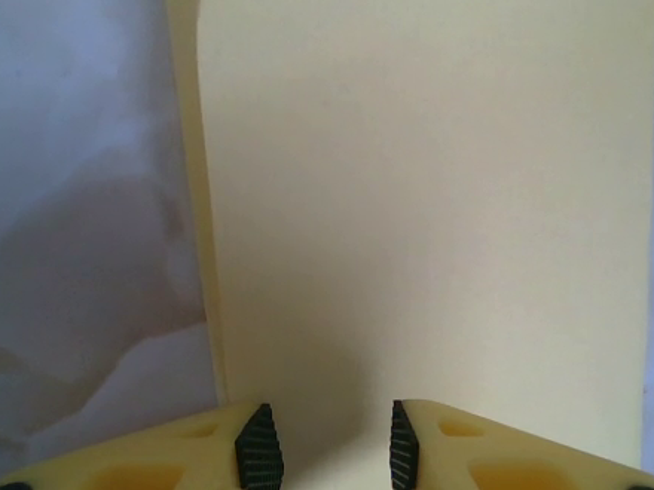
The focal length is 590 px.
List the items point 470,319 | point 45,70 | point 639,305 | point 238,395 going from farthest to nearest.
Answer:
point 639,305 > point 470,319 > point 238,395 > point 45,70

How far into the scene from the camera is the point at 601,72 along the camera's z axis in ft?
0.401

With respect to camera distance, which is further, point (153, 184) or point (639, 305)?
point (639, 305)

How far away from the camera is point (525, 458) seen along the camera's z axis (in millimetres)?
72

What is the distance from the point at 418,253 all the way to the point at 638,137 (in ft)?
0.219

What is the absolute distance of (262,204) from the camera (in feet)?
0.291

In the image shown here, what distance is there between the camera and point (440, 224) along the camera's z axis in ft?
0.350

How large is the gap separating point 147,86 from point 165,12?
10 millimetres

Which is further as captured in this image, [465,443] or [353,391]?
[353,391]

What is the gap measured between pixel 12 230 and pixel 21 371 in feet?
0.060

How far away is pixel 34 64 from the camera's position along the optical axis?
0.232 feet

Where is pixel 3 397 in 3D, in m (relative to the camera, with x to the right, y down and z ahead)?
(-0.041, 0.019, 0.075)

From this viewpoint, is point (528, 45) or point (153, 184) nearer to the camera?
point (153, 184)

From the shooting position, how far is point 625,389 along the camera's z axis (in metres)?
0.143

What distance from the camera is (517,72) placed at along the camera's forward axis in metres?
0.110

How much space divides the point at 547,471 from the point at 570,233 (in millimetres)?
66

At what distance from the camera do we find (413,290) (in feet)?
0.347

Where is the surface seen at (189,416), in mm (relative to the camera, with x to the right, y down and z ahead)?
(-20, 25, 88)

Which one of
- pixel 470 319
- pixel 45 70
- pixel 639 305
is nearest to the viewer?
pixel 45 70

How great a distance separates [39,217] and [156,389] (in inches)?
1.15

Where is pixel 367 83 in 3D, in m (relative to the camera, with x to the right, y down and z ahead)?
(0.007, -0.026, 0.094)

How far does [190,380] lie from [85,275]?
0.022 metres

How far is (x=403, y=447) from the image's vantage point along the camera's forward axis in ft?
0.290
